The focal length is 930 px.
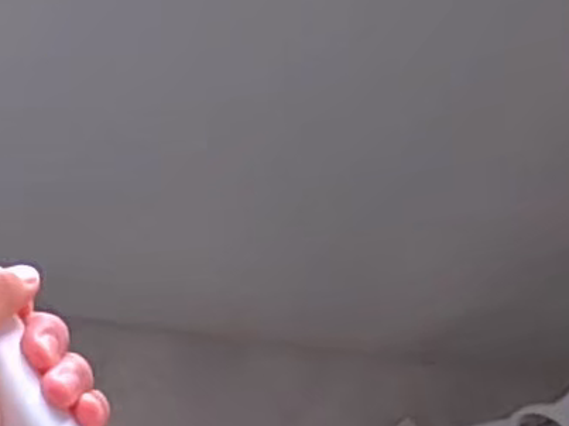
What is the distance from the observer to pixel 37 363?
1.039 feet

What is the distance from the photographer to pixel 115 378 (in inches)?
49.90

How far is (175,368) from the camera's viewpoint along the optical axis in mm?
1271

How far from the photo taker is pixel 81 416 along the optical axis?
31.9cm

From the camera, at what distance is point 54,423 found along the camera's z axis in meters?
0.309

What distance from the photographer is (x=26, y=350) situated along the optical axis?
0.318m
